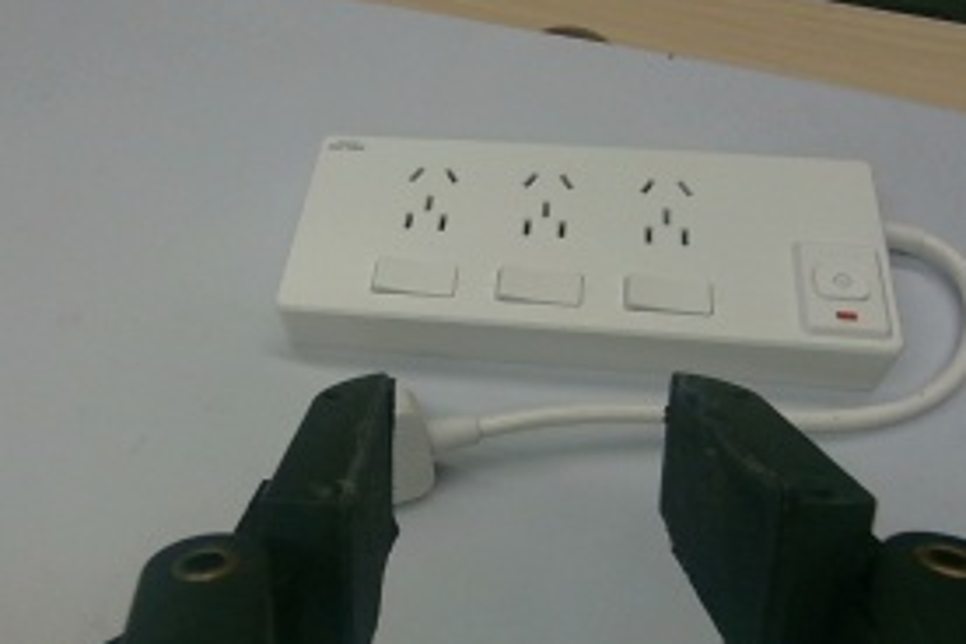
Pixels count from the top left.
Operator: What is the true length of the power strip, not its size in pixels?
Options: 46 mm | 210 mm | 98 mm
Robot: 210 mm
